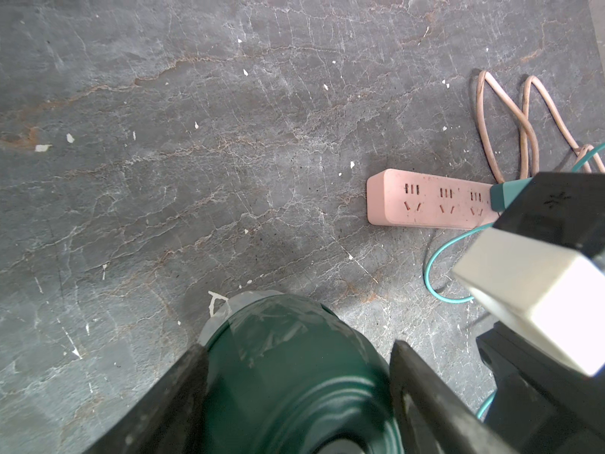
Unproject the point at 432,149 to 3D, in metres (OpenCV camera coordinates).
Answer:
(0.139, -0.078, 0.274)

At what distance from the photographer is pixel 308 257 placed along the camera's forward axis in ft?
0.676

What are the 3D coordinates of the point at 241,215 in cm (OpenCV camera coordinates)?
(-4.5, -0.9, 18.6)

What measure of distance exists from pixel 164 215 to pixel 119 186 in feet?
0.100

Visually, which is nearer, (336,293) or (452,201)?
(336,293)

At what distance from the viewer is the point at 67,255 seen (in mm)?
144

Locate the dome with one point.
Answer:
[290,377]

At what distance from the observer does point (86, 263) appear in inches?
5.81

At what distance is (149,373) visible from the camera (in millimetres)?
158

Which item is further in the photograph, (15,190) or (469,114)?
(469,114)

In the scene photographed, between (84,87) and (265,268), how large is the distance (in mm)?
159

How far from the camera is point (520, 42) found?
367 mm

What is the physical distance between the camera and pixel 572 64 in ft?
1.421

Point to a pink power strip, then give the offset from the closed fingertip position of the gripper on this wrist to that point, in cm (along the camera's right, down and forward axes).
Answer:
(426,201), offset (11.1, -6.8, 12.8)

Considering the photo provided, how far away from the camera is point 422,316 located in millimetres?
252

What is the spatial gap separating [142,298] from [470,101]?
385 millimetres

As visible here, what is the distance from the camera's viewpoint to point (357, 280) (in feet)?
0.734

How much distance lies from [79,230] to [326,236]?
16.5 cm

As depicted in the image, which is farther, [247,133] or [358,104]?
[358,104]
